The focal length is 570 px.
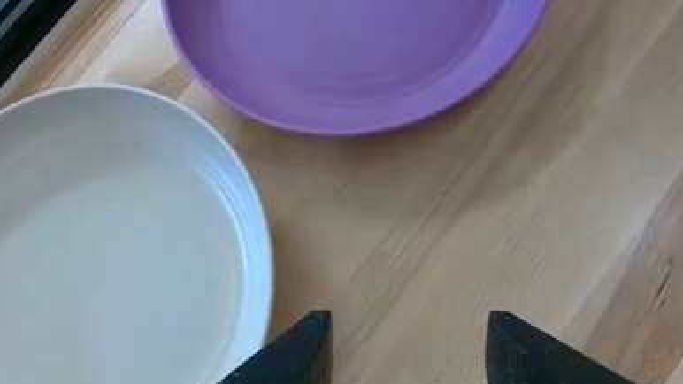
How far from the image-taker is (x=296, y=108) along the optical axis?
0.913 feet

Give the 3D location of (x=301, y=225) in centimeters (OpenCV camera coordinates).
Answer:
(-1.9, 1.7, 27.6)

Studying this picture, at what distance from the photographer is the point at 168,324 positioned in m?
0.272

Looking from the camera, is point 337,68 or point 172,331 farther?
point 337,68

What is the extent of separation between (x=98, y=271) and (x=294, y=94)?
0.433 feet

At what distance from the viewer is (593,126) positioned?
0.864 ft

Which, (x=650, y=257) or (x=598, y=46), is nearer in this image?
(x=650, y=257)

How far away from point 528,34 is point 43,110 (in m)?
0.230

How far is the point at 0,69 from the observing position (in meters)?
0.333

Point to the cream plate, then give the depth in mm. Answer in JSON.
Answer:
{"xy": [61, 269], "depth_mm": 293}

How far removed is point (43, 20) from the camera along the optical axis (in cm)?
33.7

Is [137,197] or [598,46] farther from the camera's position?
[137,197]

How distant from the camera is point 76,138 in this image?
291 millimetres

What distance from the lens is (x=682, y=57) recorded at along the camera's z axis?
26.5 cm

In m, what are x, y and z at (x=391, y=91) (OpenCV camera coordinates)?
(0.024, -0.048, 0.280)

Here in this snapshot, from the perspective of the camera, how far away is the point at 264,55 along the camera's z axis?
0.299 metres

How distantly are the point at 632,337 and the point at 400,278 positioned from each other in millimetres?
102
